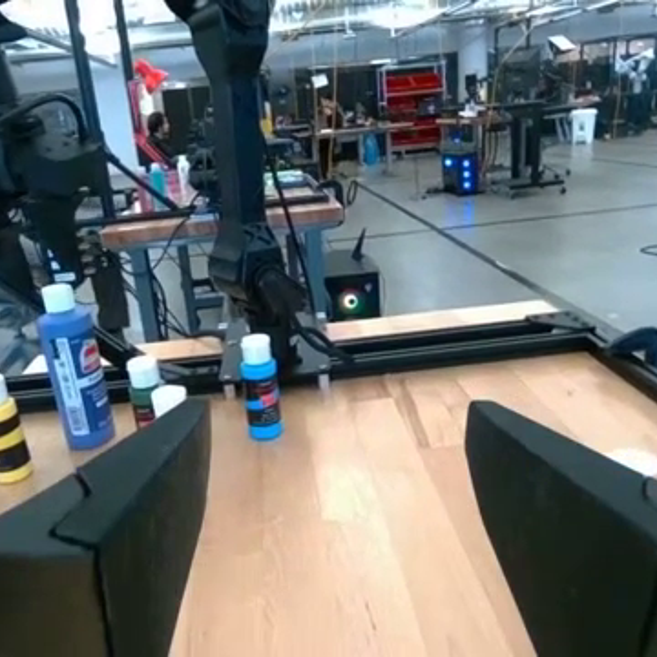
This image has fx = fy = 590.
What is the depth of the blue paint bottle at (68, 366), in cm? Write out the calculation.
Real size ≈ 4.7 cm
Opposite edges: (48, 371), (98, 360)
Size in the image = √((98 − 48)² + (371 − 360)²) = 51 px
Distance from the camera = focal length × real size ÷ size in the image = 590 × 4.7 ÷ 51 = 54.4 cm
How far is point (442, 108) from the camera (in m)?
5.520
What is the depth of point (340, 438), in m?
0.564
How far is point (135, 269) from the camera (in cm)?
192.1
